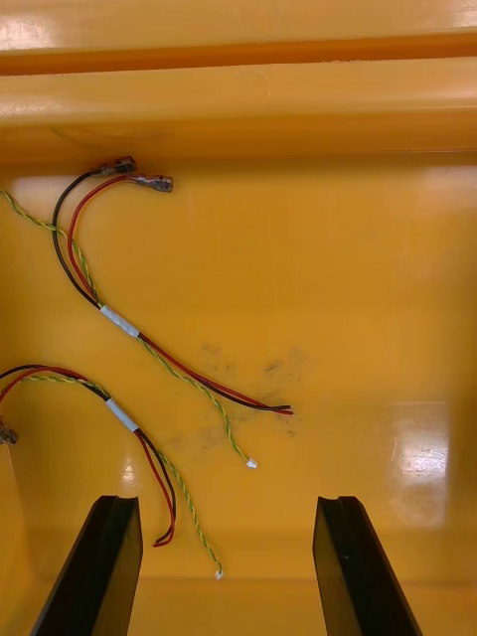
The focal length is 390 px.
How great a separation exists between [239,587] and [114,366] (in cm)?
17.1

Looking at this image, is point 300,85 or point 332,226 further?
point 332,226

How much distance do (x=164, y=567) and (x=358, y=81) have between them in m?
0.287

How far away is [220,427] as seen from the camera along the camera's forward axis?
8.90 inches

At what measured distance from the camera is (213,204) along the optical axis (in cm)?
19.3

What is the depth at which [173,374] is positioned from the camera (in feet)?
0.702

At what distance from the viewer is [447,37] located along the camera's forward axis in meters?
0.118

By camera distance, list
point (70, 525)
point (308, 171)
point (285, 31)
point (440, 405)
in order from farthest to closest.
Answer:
1. point (70, 525)
2. point (440, 405)
3. point (308, 171)
4. point (285, 31)

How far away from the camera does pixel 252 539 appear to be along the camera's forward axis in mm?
248

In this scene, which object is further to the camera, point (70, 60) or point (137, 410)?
point (137, 410)

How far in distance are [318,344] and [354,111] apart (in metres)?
0.118

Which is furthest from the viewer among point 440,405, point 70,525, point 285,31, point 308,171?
point 70,525

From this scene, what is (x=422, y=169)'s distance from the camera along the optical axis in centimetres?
18.6

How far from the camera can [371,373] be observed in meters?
0.214

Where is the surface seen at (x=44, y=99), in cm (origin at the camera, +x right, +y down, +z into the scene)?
(-5.9, -7.0, 12.4)

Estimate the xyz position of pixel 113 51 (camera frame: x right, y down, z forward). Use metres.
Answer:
(-0.036, -0.083, 0.121)

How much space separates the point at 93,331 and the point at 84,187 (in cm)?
7.5

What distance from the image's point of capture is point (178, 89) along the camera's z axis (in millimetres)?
122

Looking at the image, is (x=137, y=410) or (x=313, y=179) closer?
(x=313, y=179)

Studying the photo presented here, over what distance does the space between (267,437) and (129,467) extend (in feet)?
0.281

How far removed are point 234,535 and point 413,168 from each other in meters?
0.234

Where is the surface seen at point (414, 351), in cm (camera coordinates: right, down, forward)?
(10.0, 1.8, 21.0)

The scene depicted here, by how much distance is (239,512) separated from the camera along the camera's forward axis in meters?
0.242
